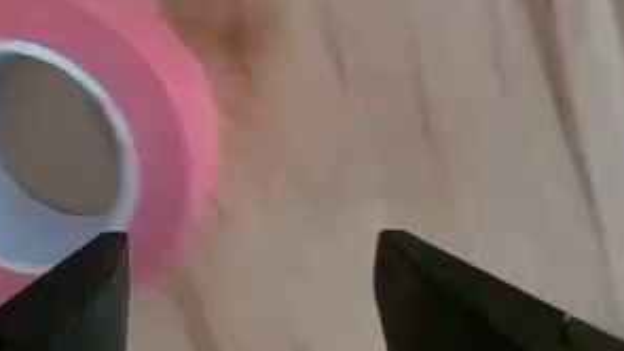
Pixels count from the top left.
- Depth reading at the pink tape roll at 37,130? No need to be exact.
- 14 centimeters
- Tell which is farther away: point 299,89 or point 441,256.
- point 299,89
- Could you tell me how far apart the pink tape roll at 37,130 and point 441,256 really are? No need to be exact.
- 9 centimeters
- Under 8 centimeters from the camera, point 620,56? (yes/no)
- no
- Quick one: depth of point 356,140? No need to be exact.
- 13 centimeters
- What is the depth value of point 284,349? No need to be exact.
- 15 centimeters
